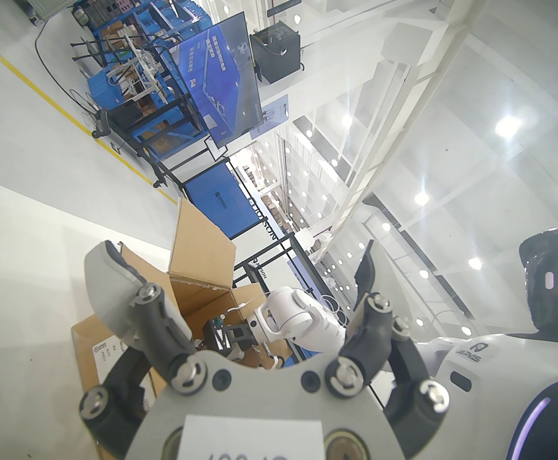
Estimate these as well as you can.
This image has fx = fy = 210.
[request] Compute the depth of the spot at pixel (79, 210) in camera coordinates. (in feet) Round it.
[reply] 4
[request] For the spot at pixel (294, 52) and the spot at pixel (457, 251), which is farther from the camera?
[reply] spot at pixel (457, 251)
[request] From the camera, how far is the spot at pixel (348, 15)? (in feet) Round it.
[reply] 10
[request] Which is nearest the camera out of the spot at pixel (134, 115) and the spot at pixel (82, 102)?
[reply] spot at pixel (82, 102)
